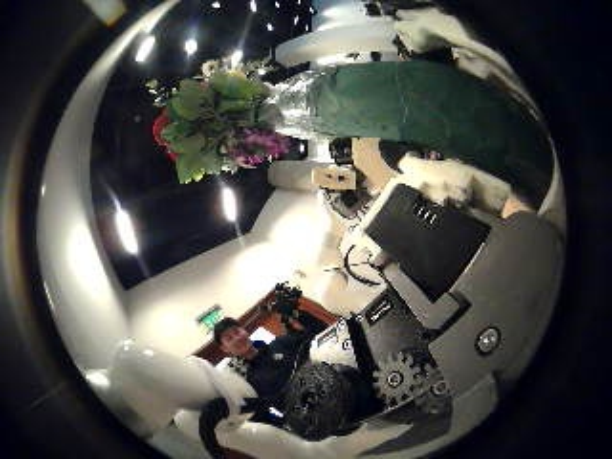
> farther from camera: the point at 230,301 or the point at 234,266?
The point at 234,266 is the farther one.
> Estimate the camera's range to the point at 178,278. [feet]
Somewhere near 7.4ft.
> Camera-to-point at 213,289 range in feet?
7.2ft, roughly.
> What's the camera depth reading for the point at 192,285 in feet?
About 7.1ft from the camera.
